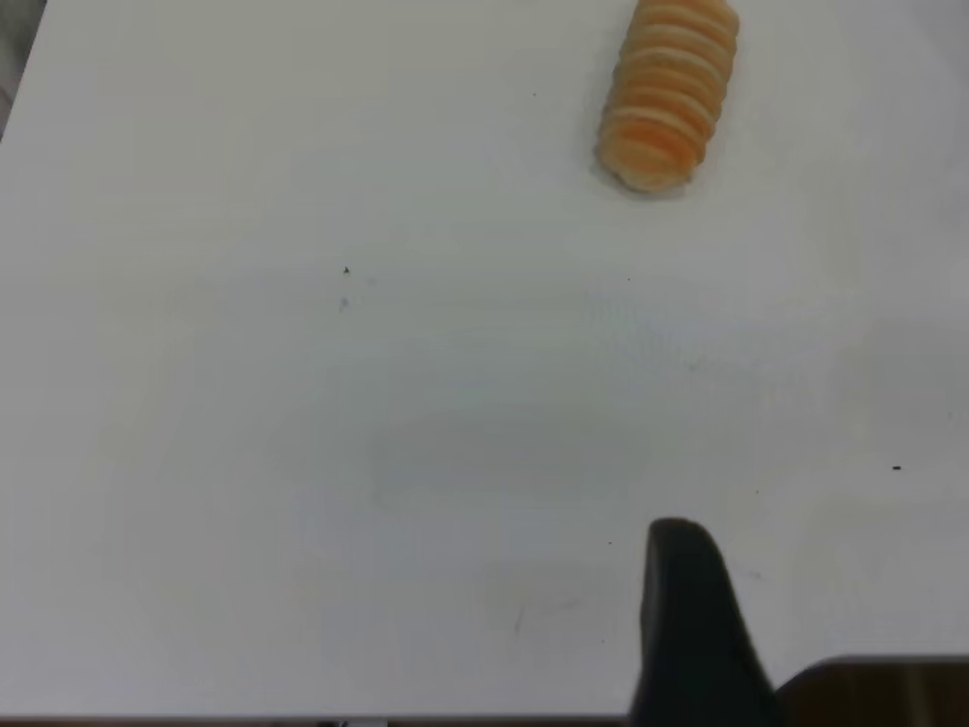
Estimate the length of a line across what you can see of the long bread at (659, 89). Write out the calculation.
Real size ≈ 6.3 cm
Edge pixels: (613, 77), (721, 107)
Size in pixels = √((721 - 613)² + (107 - 77)²) = 112 px
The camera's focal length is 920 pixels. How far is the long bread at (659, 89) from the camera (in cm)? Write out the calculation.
Distance = focal length · real size / size in pixels = 920 · 6.3 / 112 = 51.8 cm
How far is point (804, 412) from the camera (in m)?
0.468
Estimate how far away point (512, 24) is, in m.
0.595
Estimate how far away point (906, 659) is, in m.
0.414
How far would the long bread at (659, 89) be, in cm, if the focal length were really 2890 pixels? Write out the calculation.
Distance = focal length · real size / size in pixels = 2890 · 6.3 / 112 = 162.6 cm
